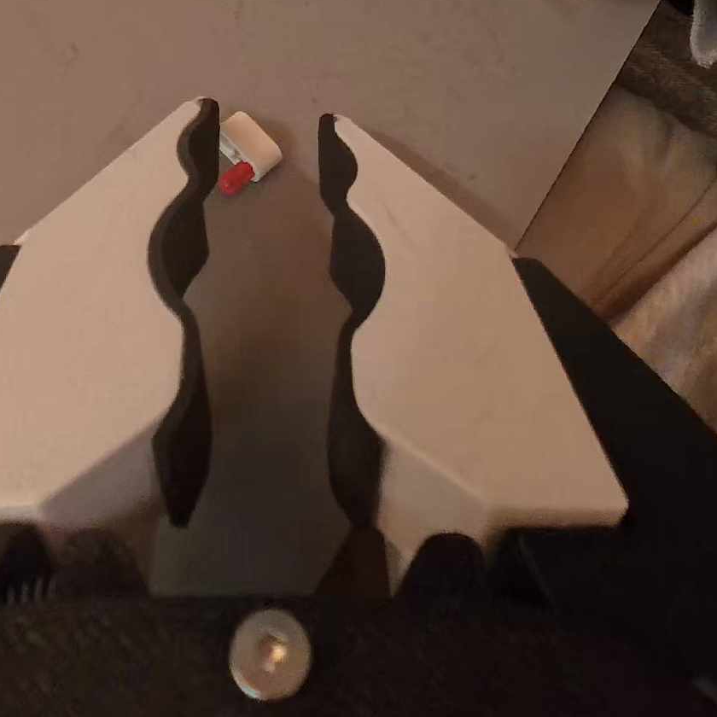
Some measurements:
Are the camera and the spot at pixel (682, 180) separated by more than 50 centimetres? -> no
How far away from the viewer does the spot at pixel (581, 589) sit (centimeters)? A rough figure will do. Number only. -> 7
Checking: how far is the spot at pixel (457, 142) from the spot at pixel (601, 19) (centimeters)? A rough figure will do. Number only. -> 7
